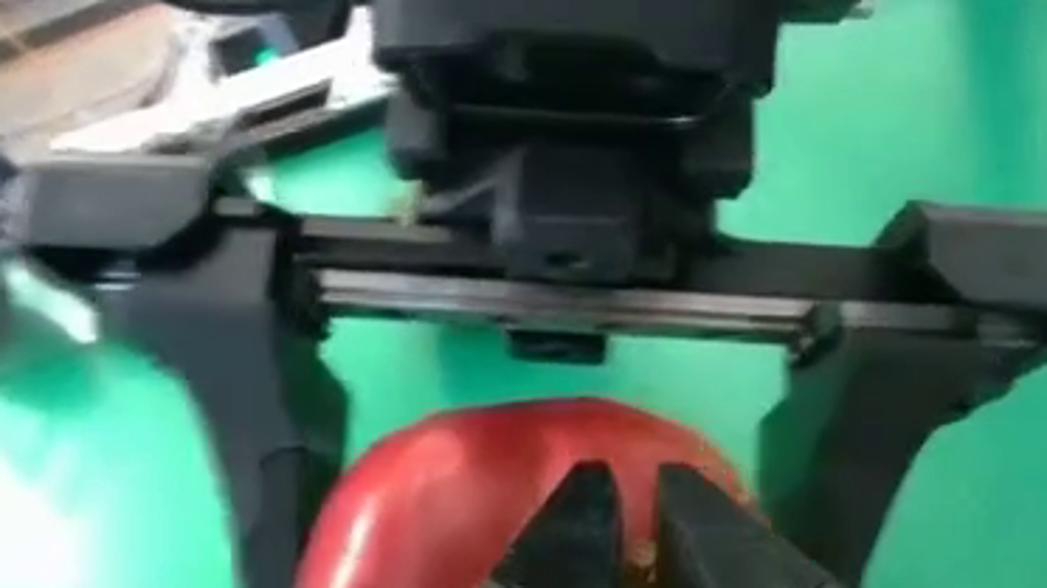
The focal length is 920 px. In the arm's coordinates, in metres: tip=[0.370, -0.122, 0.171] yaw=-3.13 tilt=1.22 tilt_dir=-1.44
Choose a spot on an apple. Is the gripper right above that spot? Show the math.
Apple: pixel (465, 547)
Spot straight below the gripper: below the image
Offset right in the image: about -0.026 m
Offset up in the image: about 0.007 m
Image right, in the arm's axes = (cos(yaw), sin(yaw)) = (cos(-3.13), sin(-3.13)) = (-1.000, -0.012)
Image up, in the arm's axes = (-sin(yaw), cos(yaw)) = (0.012, -1.000)
Move = offset right * image right + offset up * image up = -0.026 * (-1.000, -0.012) + 0.007 * (0.012, -1.000) = (0.026, -0.007) m
New position = tip + move = (0.370, -0.122) + (0.026, -0.007) = (0.396, -0.129) m
Distance to move = sqrt(0.026^2 + (-0.007)^2) = 0.027 m
Lined up (within 0.02 m)? 0.027 >= 0.02, so no
